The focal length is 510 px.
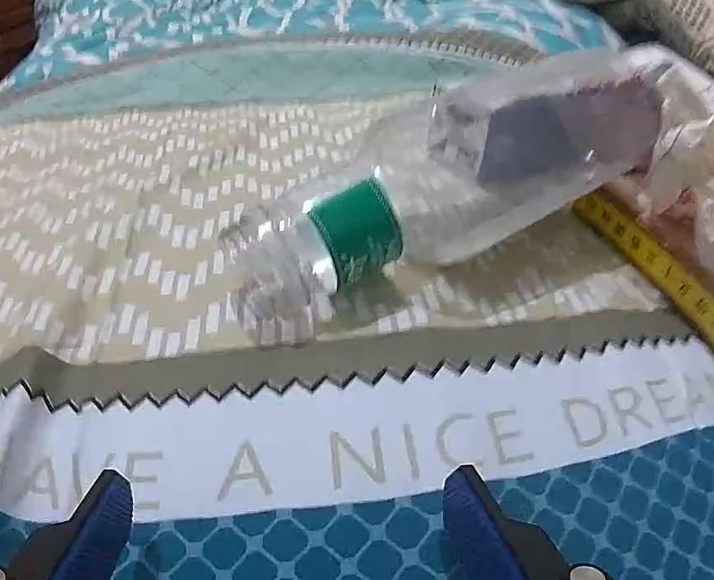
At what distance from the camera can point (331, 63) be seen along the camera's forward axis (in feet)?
1.41

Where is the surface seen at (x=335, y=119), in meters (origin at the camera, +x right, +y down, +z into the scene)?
(-0.013, -0.122, 0.350)

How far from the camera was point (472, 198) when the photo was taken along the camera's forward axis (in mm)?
181

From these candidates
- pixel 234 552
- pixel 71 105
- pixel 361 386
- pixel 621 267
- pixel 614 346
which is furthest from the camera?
pixel 71 105

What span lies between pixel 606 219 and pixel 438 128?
4.56 inches

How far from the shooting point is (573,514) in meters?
0.13

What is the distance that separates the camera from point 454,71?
1.478 feet

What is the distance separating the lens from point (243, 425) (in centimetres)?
15.1

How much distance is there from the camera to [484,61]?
0.47 meters

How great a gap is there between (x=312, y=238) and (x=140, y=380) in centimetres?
7.6

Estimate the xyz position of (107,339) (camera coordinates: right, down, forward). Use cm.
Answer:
(-9.3, 1.7, 17.4)

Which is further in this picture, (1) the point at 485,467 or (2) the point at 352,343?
(2) the point at 352,343

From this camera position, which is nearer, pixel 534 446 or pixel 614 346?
pixel 534 446

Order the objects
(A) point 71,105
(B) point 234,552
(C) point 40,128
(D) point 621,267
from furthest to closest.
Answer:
1. (A) point 71,105
2. (C) point 40,128
3. (D) point 621,267
4. (B) point 234,552

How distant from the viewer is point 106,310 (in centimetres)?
18.6

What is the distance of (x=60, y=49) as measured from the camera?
57.1 centimetres

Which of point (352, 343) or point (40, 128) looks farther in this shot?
point (40, 128)

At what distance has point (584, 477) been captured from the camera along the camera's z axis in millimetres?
141

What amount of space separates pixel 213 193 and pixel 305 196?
109 millimetres

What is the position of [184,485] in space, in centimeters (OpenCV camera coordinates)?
(-4.9, 5.6, 13.3)

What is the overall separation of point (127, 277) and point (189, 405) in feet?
0.26

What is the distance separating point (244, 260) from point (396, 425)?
7.4 cm

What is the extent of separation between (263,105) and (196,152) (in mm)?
96
